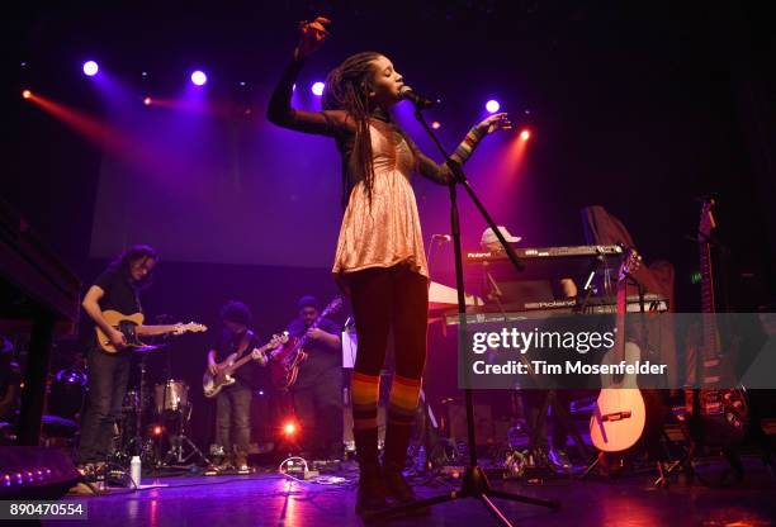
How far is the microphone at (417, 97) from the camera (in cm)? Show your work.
Edge pixels: (401, 88), (432, 106)
Actual size across the view ≈ 14.7 cm
Size in pixels = sqrt((432 - 401)^2 + (106 - 88)^2) = 36 px
Focal length ≈ 570 px
Depth = focal length * actual size / size in pixels = 570 * 14.7 / 36 = 232.8 cm
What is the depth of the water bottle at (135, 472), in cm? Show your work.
Edge pixels: (136, 455), (134, 489)
Actual size across the view ≈ 26.7 cm
Size in pixels = sqrt((136 - 134)^2 + (489 - 455)^2) = 34 px
Depth = focal length * actual size / size in pixels = 570 * 26.7 / 34 = 447.6 cm
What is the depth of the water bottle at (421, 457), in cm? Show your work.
Edge pixels: (421, 446), (421, 471)
Actual size across the view ≈ 21.5 cm
Size in pixels = 471 - 446 = 25 px
Depth = focal length * actual size / size in pixels = 570 * 21.5 / 25 = 490.2 cm
